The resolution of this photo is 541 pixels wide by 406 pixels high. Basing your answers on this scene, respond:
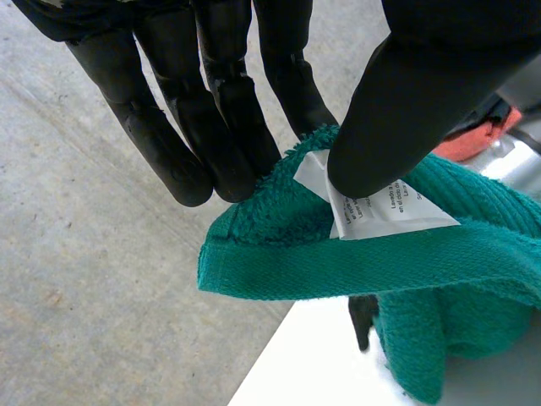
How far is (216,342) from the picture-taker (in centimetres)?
72.3

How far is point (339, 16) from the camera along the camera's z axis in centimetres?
105.9

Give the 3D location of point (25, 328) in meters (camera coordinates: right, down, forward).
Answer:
(-0.438, 0.219, 0.587)

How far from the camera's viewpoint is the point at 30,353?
583 millimetres

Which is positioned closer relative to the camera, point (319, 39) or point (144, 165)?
point (144, 165)

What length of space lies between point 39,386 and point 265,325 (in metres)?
0.444

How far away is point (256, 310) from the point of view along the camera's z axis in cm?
77.3

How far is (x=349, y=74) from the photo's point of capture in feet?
3.407

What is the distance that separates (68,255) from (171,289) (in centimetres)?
20.8

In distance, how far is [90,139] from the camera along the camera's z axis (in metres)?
0.687

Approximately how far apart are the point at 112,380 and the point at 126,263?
0.221 meters

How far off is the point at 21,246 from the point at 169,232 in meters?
0.266

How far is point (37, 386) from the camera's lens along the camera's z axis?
0.580 metres

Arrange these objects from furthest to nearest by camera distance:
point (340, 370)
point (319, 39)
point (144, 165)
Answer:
point (319, 39) → point (144, 165) → point (340, 370)

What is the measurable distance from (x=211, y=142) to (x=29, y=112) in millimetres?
712

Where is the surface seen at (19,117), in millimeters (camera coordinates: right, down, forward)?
(-490, -172, 638)

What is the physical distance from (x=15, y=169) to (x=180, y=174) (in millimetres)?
678

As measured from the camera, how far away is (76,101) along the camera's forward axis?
2.249ft

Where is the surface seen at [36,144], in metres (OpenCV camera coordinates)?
(-0.459, -0.121, 0.643)

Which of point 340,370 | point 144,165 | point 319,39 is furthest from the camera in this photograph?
point 319,39

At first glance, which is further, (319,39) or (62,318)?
(319,39)

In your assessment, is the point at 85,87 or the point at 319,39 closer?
the point at 85,87

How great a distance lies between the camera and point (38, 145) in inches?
25.35
